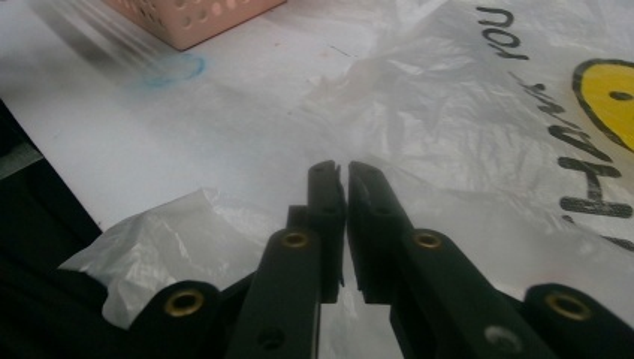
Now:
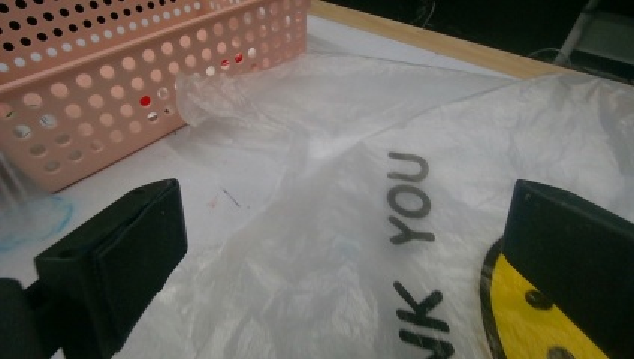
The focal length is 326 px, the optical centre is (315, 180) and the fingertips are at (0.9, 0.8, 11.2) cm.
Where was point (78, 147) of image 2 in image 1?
[205, 6]
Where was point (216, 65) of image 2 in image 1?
out of view
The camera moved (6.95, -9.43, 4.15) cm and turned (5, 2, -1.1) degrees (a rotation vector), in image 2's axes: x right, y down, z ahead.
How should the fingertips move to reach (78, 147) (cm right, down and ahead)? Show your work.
Same point in image 1: (205, 6)
Lens distortion: small
With the camera's turn undone = (205, 6) rotated by (-5, -2, 1.1) degrees = (200, 37)
Parallax in x = 200 - 78 = 122 px
Pixels from centre = 200 - 315 = -115 px
Depth = (focal length · move right - pixels from centre · move ahead) / parallax = (326 · 6.95 - (-115) · 4.15) / 122 = (2265.7 - (-477.25)) / 122 = 2742.95 / 122 = 22.5 cm
Right of the camera ≈ -16.6 cm
Down from the camera ≈ -2.3 cm
Offset = (right, down, depth) - fingertips = (-16.6, -2.3, 22.5) - (0.9, 0.8, 11.2) = (-17.5, -3.1, 11.3) cm
Between the fingers? no
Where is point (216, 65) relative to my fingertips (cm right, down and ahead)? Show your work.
Same point in image 1: out of view, so can't triangulate
Depth ≈ 27.1 cm
Right of the camera ≈ -8.3 cm
Down from the camera ≈ -9.7 cm
Offset = (right, down, depth) - fingertips = (-8.3, -9.7, 27.1) - (0.9, 0.8, 11.2) = (-9.2, -10.5, 15.9) cm
Between the fingers? no
